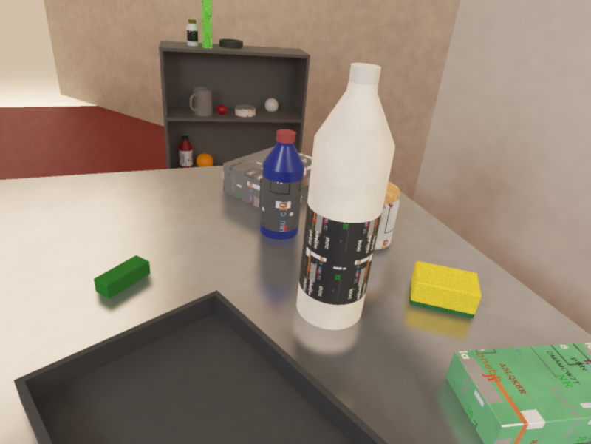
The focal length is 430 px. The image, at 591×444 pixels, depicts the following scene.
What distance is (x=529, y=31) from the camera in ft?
2.82

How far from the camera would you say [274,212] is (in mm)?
698

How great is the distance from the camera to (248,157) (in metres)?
0.87

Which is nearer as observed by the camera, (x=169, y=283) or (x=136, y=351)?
(x=136, y=351)

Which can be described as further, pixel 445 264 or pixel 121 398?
pixel 445 264

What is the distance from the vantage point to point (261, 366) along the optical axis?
0.48m

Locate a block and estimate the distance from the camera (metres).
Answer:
(122,277), 0.565 metres

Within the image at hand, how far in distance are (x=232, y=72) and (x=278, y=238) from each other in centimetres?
131.0

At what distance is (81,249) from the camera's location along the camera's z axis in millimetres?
650

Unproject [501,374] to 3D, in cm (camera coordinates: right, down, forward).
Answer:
(21.4, 15.9, 44.7)

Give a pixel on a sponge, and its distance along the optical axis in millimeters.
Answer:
[445,289], 574 millimeters

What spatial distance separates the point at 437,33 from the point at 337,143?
98.24 inches

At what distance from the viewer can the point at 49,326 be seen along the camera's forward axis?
508 mm

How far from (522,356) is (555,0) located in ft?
2.27

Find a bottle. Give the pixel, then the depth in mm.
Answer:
(281,189), 677 mm

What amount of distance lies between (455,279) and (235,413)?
345mm

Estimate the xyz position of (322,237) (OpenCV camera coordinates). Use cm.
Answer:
(3.1, 1.8, 48.7)

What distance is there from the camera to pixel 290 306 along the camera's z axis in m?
0.57

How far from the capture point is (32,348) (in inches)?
18.80

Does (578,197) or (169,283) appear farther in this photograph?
(578,197)
